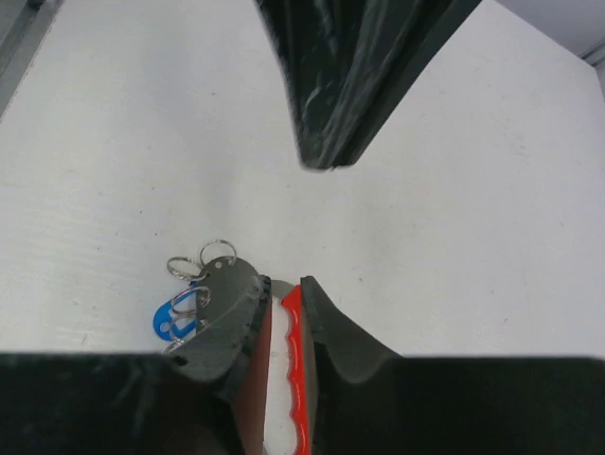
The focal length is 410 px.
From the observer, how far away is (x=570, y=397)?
33 millimetres

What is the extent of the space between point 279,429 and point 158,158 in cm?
18.7

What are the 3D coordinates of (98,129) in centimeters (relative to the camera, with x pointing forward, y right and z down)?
(25.8, -13.0, -6.2)

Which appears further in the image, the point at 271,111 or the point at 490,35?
the point at 490,35

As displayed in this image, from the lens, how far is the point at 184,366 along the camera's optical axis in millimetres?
70

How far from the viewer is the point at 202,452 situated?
4.9 cm

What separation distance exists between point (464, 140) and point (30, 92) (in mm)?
391

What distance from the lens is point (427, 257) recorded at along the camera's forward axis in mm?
354

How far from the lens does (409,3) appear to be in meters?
0.084

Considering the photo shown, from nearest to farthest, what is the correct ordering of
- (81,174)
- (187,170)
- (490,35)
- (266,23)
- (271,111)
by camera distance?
(266,23)
(81,174)
(187,170)
(271,111)
(490,35)

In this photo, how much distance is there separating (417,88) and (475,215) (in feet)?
0.477

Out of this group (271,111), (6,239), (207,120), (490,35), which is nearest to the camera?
(6,239)

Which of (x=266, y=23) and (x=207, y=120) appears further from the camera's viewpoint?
(x=207, y=120)

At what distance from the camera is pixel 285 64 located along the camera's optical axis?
11.9cm

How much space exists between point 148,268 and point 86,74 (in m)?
0.138

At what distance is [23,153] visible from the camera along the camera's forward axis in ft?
0.761

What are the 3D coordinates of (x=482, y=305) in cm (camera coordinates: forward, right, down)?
(36.3, 15.8, 6.9)

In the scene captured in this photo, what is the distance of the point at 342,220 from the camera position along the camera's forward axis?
1.064 ft

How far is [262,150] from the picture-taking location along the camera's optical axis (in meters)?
0.313

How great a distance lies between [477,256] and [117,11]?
0.360m

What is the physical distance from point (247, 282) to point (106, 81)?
0.165 metres

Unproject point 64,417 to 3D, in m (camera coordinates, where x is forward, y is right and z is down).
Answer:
(0.030, -0.018, 0.014)

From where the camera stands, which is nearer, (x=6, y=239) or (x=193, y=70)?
(x=6, y=239)
